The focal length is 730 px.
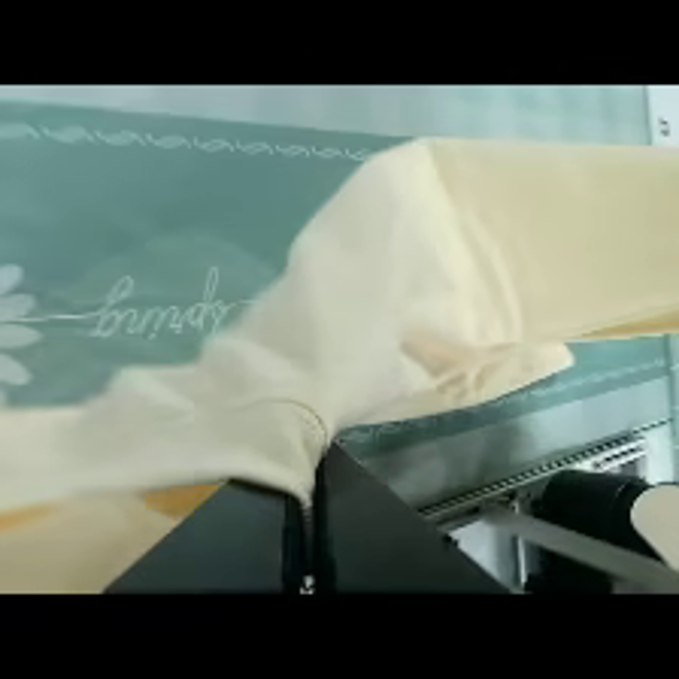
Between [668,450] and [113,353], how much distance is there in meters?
0.66

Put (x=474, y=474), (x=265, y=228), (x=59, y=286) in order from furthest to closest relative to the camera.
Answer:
1. (x=474, y=474)
2. (x=265, y=228)
3. (x=59, y=286)

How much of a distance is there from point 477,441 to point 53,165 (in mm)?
415

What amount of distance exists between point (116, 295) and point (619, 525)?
44.0 cm

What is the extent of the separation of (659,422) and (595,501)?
0.844ft

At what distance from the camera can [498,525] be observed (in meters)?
0.64

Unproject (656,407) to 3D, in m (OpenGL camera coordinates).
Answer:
(0.388, -0.065, -0.831)

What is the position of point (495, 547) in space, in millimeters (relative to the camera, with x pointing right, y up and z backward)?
(159, -175, -646)

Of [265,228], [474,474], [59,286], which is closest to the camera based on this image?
[59,286]

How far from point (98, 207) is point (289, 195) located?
151mm

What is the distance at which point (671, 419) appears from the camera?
84.8 centimetres

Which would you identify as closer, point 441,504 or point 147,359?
point 147,359

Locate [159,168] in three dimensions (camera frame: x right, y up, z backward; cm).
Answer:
(-10.6, 12.4, -49.3)

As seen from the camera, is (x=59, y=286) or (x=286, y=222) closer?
(x=59, y=286)

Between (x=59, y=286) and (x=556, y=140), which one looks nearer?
(x=59, y=286)

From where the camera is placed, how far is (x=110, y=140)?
18.72 inches

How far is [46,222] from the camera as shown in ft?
1.45

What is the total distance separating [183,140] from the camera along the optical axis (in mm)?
506

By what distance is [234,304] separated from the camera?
51.3cm

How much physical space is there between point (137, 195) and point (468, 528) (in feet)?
1.27

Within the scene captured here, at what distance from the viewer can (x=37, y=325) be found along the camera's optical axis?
1.414 feet

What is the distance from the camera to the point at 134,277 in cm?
47.2

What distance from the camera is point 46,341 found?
0.43 metres
